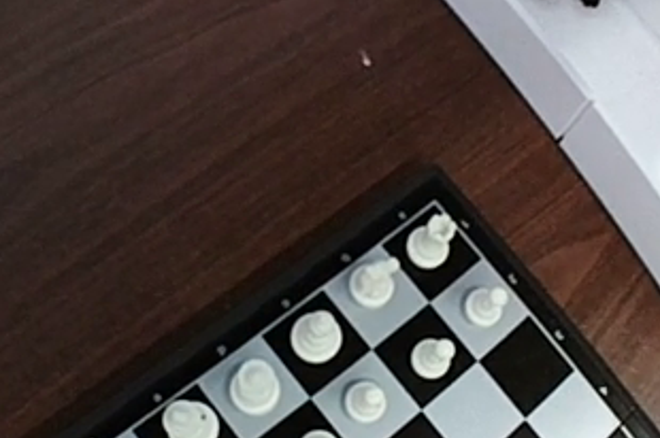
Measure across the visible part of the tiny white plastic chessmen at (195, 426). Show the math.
Actual size ≈ 2.0 cm
Edges: (165, 426), (218, 426)
Size in pixels = 218 - 165 = 53 px
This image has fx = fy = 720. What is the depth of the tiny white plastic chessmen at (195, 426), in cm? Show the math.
Depth = focal length * actual size / size in pixels = 720 * 2.0 / 53 = 27.2 cm
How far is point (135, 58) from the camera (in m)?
0.345
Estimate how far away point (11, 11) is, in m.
0.355
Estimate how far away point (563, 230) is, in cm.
31.9
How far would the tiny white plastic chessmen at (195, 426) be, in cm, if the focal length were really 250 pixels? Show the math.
Depth = focal length * actual size / size in pixels = 250 * 2.0 / 53 = 9.4 cm
